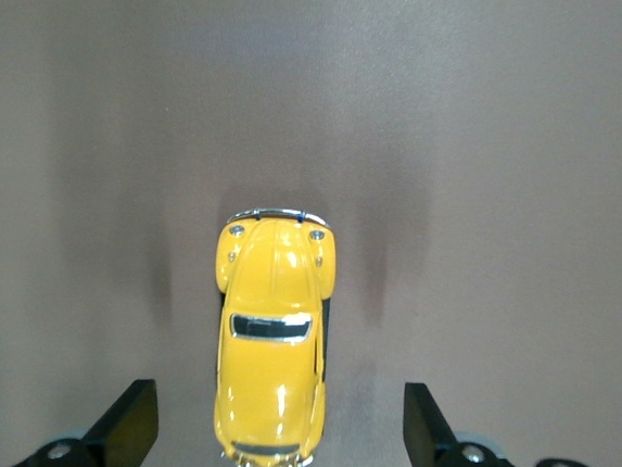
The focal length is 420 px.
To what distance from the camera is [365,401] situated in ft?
0.614

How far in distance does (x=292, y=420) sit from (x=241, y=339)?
36mm

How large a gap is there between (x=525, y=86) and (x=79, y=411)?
0.237 meters

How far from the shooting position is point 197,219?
0.579 feet

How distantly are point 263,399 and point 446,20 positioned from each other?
0.163m

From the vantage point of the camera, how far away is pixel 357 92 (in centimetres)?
17.1

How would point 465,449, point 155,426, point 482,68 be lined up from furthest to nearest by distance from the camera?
point 482,68 > point 155,426 > point 465,449

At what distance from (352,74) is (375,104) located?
0.015 meters

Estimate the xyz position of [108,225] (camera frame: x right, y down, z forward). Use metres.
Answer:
(-0.085, -0.003, 0.175)

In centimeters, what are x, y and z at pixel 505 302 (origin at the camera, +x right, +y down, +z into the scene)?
(8.5, 3.0, 18.3)

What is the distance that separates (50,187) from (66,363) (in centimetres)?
7.6

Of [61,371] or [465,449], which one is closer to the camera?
[465,449]

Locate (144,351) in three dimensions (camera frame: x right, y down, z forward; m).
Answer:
(-0.073, 0.051, 0.182)

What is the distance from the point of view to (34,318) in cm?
17.9

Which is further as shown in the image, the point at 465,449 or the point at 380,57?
the point at 380,57

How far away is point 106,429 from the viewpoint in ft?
0.383

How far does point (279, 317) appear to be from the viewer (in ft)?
0.496

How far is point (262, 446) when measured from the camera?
156mm

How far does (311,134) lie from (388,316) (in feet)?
0.277

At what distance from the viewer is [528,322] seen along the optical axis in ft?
0.603

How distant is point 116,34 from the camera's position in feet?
0.546

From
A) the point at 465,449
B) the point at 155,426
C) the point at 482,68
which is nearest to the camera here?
the point at 465,449

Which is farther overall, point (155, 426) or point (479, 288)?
point (479, 288)
